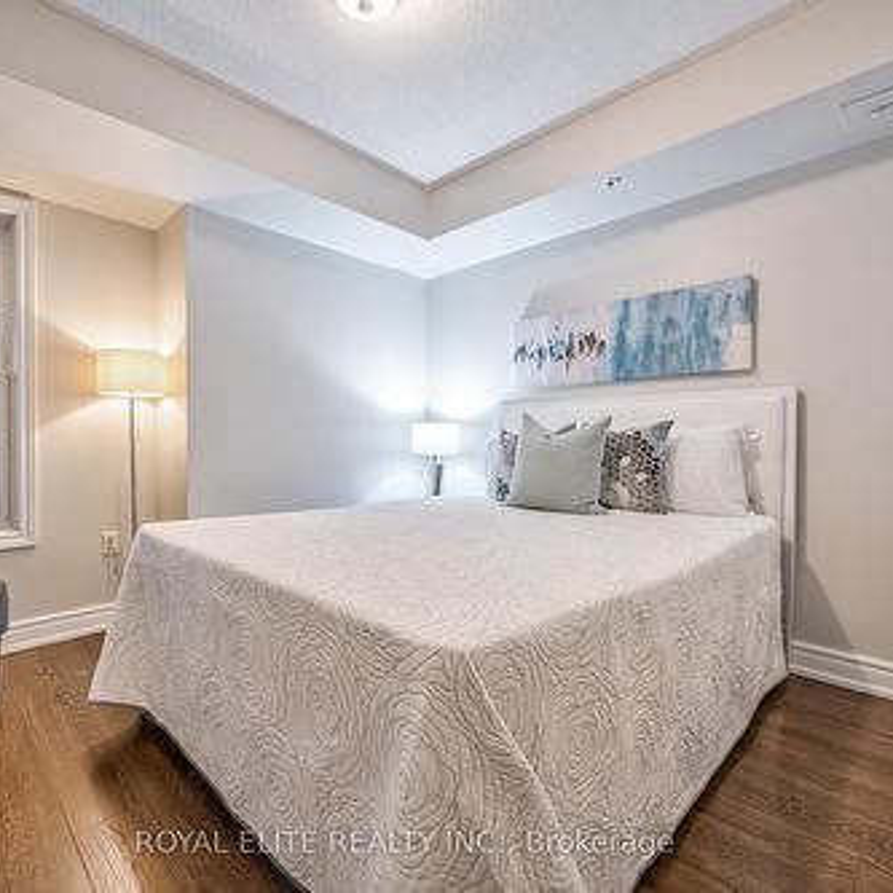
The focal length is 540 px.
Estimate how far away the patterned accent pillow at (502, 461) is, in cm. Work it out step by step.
Endpoints: (507, 429), (495, 501)
Real size ≈ 39.0 cm
Size in pixels = √((507 - 495)² + (501 - 429)²) = 73 px
Distance from the camera = focal length · real size / size in pixels = 540 · 39.0 / 73 = 288.5 cm
